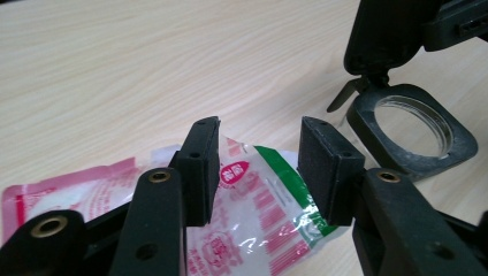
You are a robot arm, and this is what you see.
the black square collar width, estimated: 0.077 m
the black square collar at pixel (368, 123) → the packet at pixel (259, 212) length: 0.100 m
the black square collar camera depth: 0.178 m
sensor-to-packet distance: 0.157 m
